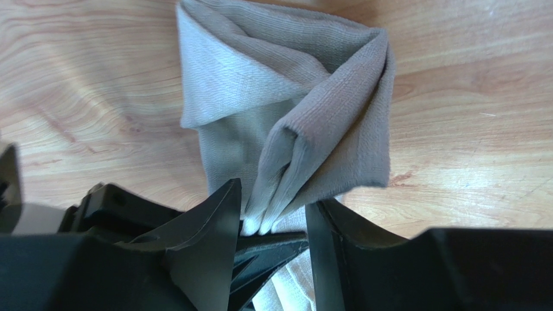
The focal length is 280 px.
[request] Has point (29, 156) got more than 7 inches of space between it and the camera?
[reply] Yes.
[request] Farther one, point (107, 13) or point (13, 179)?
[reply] Point (107, 13).
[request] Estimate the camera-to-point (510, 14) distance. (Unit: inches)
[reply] Approximately 4.1 inches.
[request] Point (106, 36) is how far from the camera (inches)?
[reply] Approximately 6.7 inches.
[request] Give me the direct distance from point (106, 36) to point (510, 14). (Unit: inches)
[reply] Approximately 8.0 inches.
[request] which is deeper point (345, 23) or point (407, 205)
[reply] Point (407, 205).
